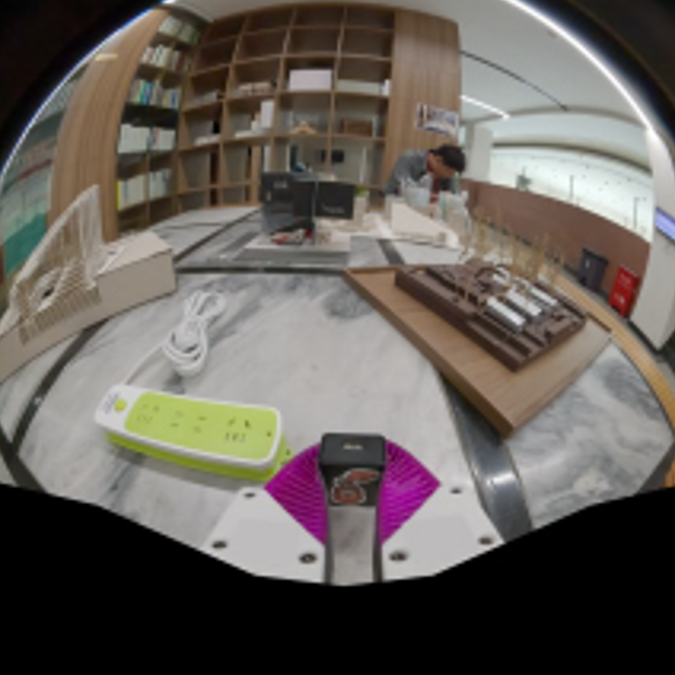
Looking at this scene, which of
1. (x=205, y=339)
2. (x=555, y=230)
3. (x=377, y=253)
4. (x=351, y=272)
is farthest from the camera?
(x=555, y=230)

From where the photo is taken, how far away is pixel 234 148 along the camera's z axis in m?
2.458

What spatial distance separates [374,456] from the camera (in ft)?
0.401

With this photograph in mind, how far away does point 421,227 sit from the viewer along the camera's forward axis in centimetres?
98.5

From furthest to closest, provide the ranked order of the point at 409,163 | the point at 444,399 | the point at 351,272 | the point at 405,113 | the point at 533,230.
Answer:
the point at 533,230 > the point at 405,113 > the point at 409,163 > the point at 351,272 > the point at 444,399

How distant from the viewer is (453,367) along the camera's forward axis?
0.300 metres

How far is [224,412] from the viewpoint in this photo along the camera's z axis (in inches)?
8.60

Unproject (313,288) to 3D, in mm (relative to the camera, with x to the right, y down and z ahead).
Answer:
(-44, -91, 505)

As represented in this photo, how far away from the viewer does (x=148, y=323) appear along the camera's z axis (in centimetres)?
37.8

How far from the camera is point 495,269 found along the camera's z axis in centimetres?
57.8

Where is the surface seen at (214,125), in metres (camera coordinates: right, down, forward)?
(-1.657, -2.796, 2.582)

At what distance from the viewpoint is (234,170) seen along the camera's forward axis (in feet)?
8.923

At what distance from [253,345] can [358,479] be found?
262mm

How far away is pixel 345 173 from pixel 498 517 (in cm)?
632.5

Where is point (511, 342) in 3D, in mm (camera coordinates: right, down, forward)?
(248, 8, 344)

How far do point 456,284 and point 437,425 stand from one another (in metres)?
0.306

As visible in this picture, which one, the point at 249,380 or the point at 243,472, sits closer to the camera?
the point at 243,472

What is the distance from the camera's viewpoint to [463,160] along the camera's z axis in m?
1.492

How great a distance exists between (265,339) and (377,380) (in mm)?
157

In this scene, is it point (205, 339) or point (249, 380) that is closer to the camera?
point (249, 380)

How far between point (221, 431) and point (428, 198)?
164.9cm

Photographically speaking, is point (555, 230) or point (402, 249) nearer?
point (402, 249)

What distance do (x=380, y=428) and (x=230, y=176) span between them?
11.222 feet
